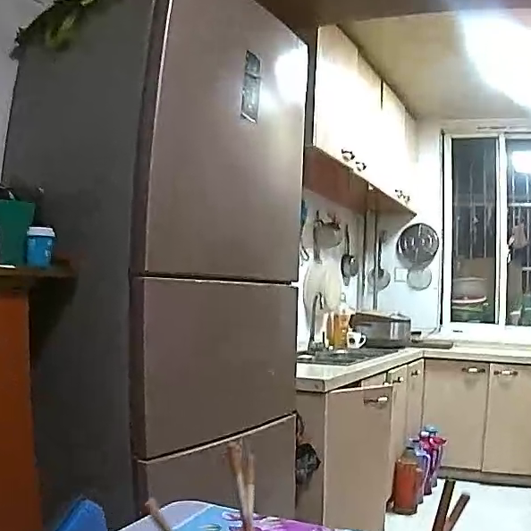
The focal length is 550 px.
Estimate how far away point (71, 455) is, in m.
1.08
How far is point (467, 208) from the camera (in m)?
3.58
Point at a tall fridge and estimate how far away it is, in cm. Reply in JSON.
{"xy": [155, 134], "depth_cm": 93.3}
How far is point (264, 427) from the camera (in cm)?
132.7
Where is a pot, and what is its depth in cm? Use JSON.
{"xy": [383, 332], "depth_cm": 313.9}
